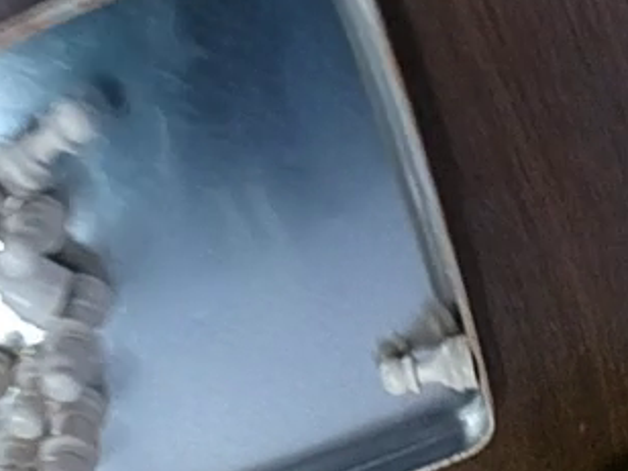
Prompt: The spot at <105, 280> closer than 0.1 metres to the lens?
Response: No.

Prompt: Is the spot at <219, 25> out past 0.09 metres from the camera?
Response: Yes.

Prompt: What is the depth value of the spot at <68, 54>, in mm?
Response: Around 156 millimetres.

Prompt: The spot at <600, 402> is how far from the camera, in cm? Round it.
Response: Around 23 centimetres.

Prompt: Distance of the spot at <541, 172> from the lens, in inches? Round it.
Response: Around 8 inches.

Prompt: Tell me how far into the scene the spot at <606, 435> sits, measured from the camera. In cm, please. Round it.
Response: Around 24 centimetres.

